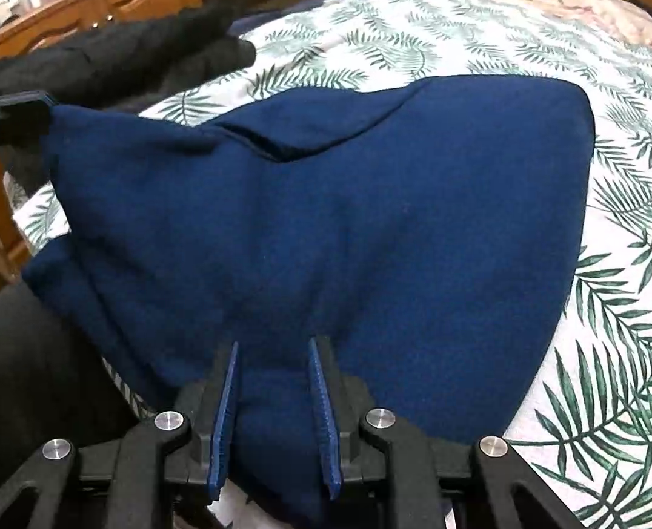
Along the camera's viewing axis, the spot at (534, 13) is 70.0 cm out.
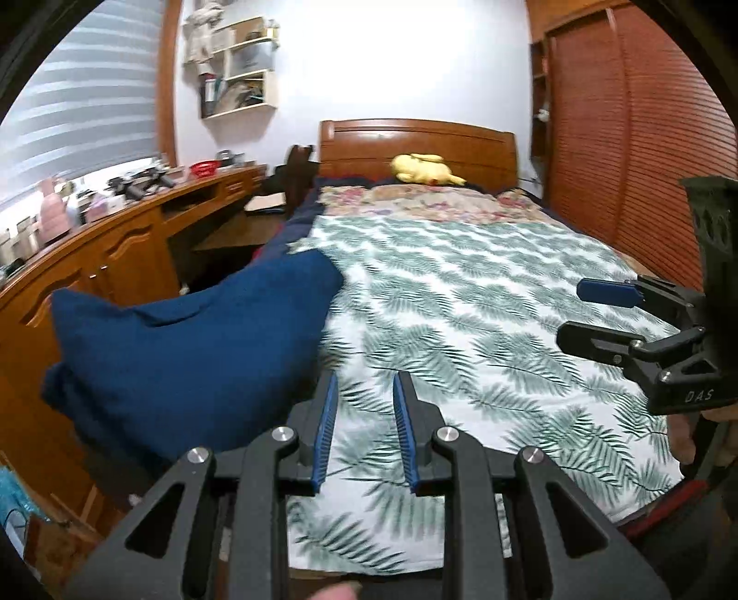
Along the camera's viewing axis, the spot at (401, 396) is 10.5 cm out.
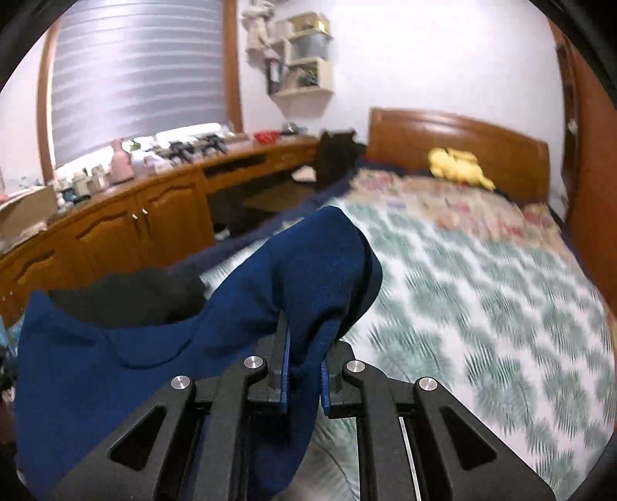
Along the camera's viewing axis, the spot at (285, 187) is 159.3 cm out.
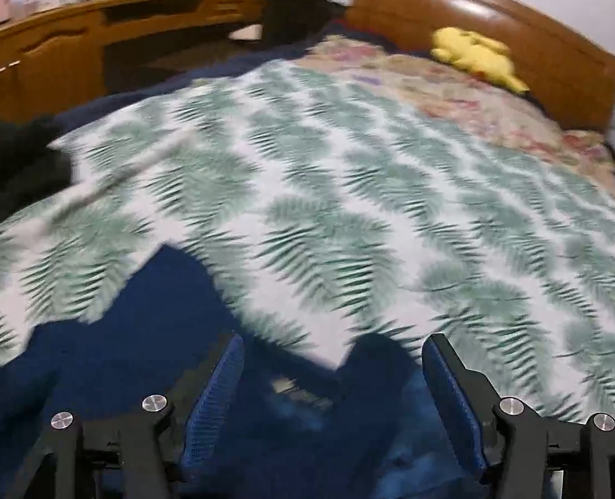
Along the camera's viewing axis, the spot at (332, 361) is 28.5 cm out.
